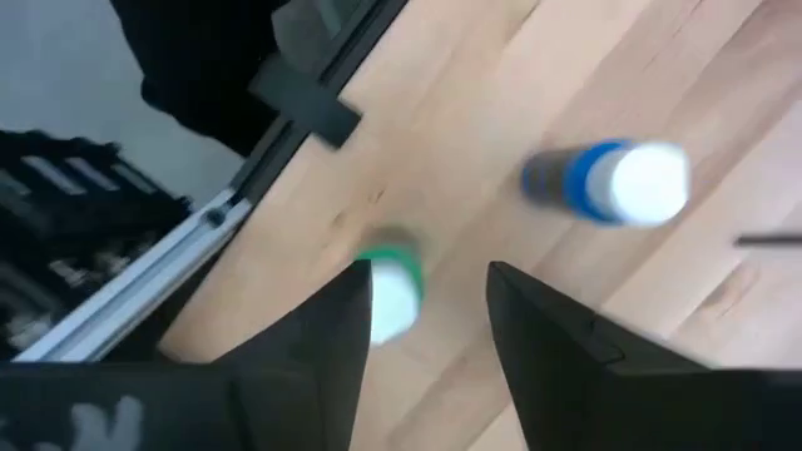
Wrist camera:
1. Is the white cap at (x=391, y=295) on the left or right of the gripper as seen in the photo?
left
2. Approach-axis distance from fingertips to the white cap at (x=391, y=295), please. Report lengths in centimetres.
3.1
